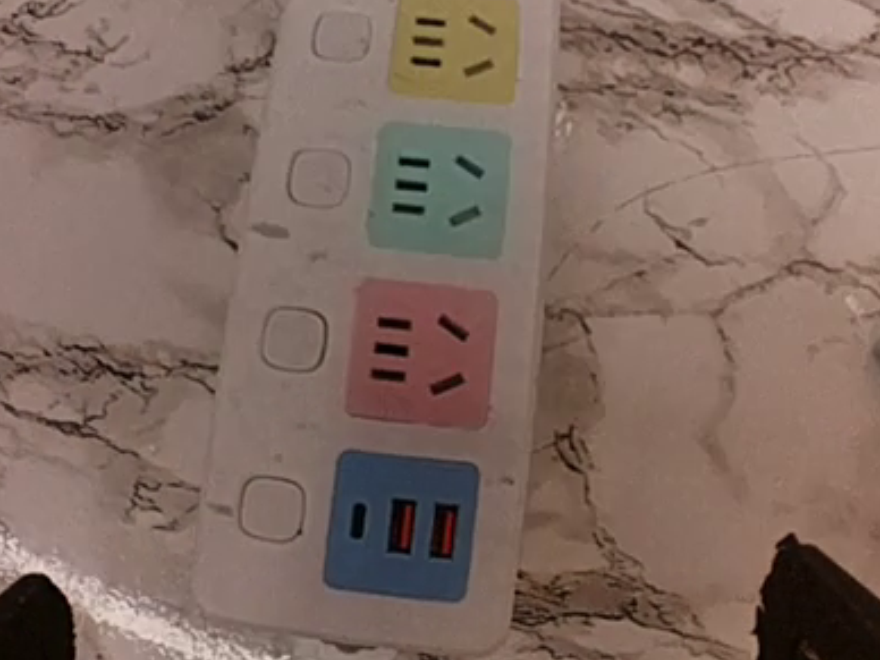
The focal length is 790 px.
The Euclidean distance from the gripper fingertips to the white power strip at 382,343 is 4 in.
